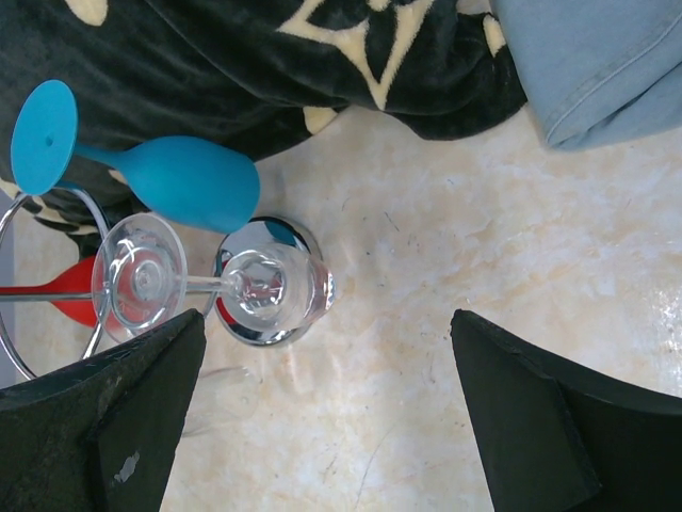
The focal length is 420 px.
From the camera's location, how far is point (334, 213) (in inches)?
17.21

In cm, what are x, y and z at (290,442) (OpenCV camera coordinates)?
(-5.4, 19.5, 44.5)

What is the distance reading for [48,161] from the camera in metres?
0.26

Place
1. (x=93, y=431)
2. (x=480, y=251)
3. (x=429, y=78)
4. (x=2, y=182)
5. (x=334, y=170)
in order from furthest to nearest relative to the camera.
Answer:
(x=2, y=182), (x=334, y=170), (x=480, y=251), (x=429, y=78), (x=93, y=431)

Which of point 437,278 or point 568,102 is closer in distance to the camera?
point 568,102

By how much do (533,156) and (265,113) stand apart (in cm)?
26.1

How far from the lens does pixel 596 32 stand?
0.30 m

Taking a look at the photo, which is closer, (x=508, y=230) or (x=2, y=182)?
(x=508, y=230)

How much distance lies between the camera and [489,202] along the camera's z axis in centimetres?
36.3

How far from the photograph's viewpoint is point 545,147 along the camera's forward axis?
0.34m

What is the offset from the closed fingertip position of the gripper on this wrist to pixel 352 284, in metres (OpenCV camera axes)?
(0.015, 0.005, 0.273)

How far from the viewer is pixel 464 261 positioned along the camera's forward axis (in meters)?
0.37

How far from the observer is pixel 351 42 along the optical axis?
322 mm

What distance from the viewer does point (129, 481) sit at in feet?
0.31

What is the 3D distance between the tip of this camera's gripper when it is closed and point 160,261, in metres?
0.11

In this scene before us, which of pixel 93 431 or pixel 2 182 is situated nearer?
pixel 93 431

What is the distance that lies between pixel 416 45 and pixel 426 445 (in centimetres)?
33.7

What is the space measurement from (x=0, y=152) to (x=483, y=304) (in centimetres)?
53.1

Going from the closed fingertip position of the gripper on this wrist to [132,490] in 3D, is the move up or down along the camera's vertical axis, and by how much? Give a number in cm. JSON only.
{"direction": "down", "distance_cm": 3.3}

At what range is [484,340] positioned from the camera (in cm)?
11.9

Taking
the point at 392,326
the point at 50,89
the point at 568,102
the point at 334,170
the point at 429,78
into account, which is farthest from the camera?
the point at 334,170

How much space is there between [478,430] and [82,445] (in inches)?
4.02

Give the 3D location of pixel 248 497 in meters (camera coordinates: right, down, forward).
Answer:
(-0.104, 0.268, 0.467)

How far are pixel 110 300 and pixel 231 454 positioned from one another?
0.33m

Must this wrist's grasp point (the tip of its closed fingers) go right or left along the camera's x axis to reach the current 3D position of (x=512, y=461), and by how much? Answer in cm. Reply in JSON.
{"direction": "right", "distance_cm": 4.5}

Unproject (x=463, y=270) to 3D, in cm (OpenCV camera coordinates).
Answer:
(10.8, 1.0, 37.0)

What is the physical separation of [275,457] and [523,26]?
47.0 centimetres
